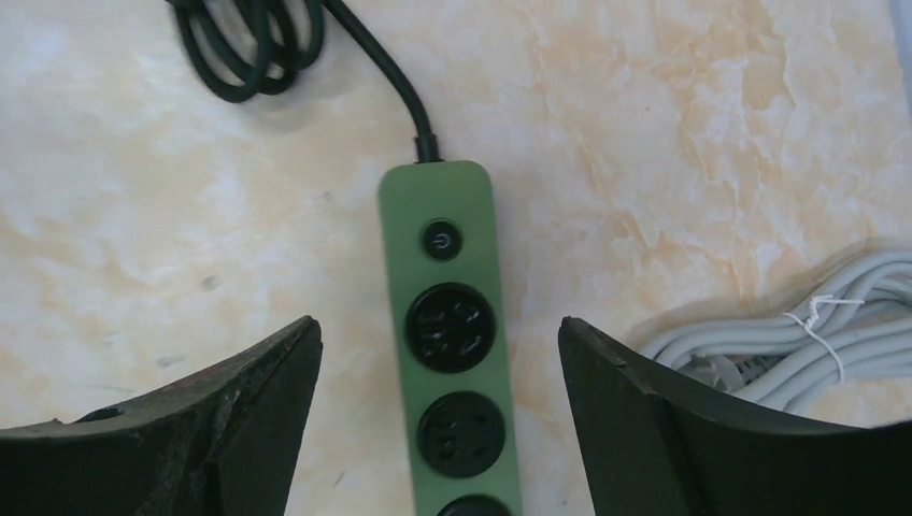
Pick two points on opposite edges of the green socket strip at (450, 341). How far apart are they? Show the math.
Physical span ≈ 4.5 cm
Opposite edges: (395, 347), (506, 336)
Span in pixels = √((506 − 395)² + (347 − 336)²) = 112 px
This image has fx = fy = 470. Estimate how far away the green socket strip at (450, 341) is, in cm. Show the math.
Distance from the camera = focal length × physical span ÷ span in pixels = 470 × 4.5 ÷ 112 = 18.9 cm
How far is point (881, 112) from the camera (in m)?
0.244
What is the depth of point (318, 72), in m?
0.200
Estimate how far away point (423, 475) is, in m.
0.191
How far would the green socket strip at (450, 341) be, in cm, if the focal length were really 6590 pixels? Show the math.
Distance from the camera = focal length × physical span ÷ span in pixels = 6590 × 4.5 ÷ 112 = 264.8 cm
